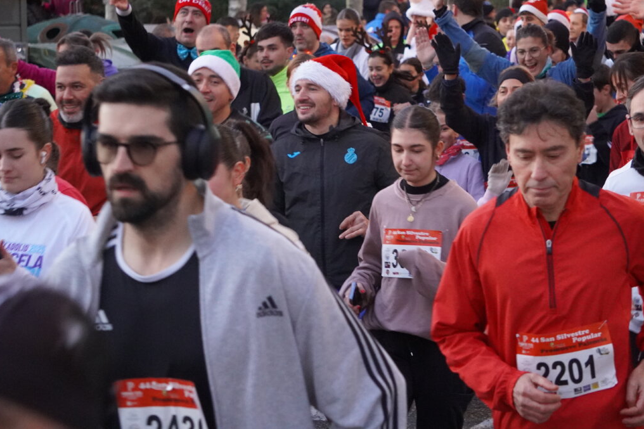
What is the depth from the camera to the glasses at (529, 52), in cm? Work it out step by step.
Edges: (515, 53), (541, 51)
Physical span across the view: about 12.7 cm
Span in the image = sqrt((541 - 515)^2 + (53 - 51)^2) = 26 px
Focal length: about 1850 px
Depth = focal length * physical span / span in the image = 1850 * 12.7 / 26 = 903.7 cm
